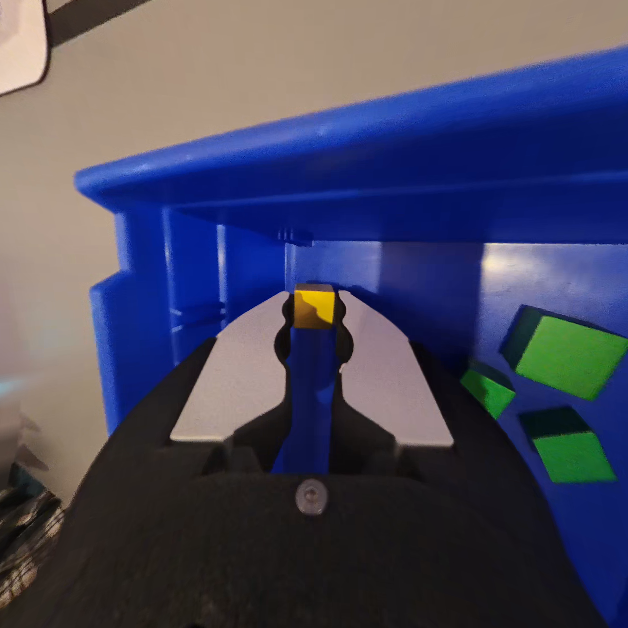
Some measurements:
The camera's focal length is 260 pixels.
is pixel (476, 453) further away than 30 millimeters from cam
yes

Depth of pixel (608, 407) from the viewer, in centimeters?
about 11.2 centimeters

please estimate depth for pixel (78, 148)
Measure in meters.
about 0.243 meters

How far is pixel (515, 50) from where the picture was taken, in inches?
about 4.3 inches

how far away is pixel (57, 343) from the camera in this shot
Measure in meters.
about 0.331 meters

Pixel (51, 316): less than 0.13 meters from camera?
no

